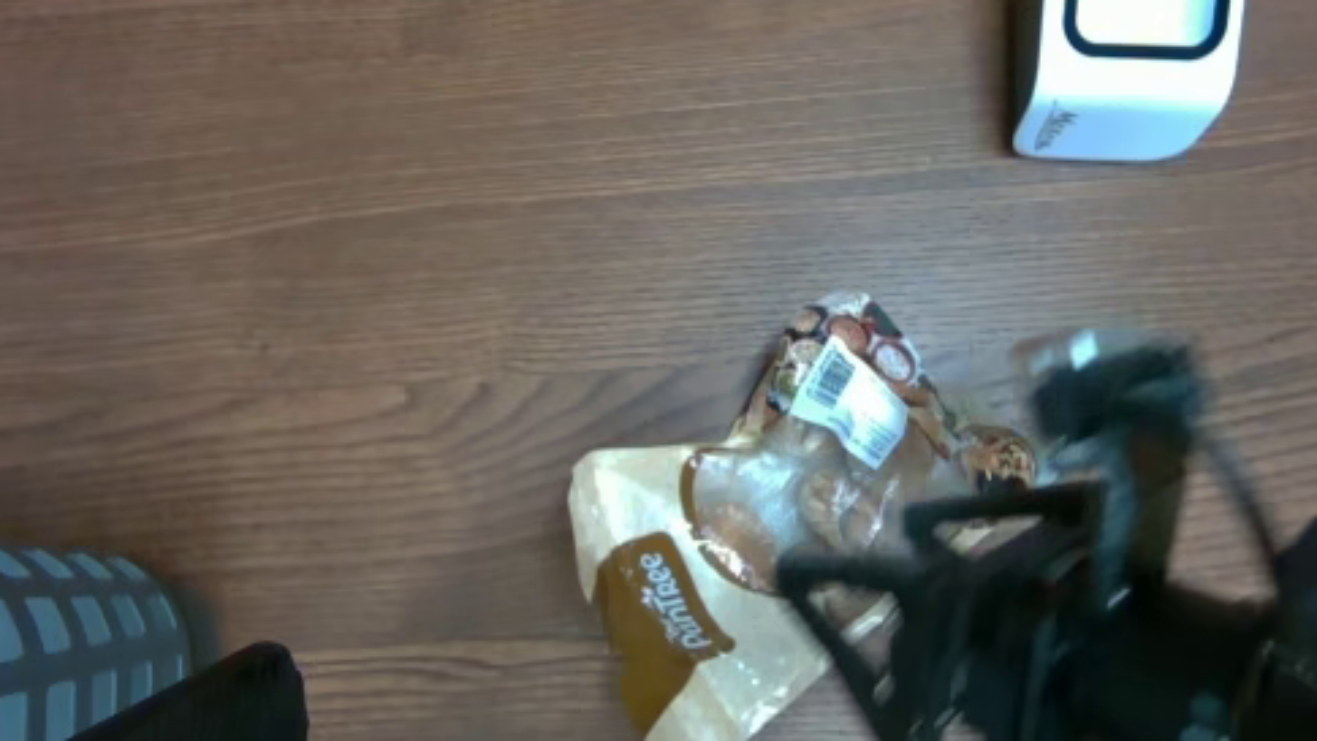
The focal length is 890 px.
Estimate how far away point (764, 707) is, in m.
0.379
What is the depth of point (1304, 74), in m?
0.452
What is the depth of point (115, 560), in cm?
37.6
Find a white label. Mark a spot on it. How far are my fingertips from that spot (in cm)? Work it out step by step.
Where the fingertips would meet: pixel (747, 699), depth: about 9.5 cm
White label: pixel (845, 400), depth: about 37.7 cm
Forward = object depth - fingertip depth = 37.7 - 9.5 = 28.2 cm
Right of the fingertips: about 3.9 cm
Down from the fingertips: about -2.8 cm
Distance = sqrt(forward^2 + right^2 + down^2) = sqrt(28.2^2 + 3.9^2 + (-2.8)^2) = 28.6 cm
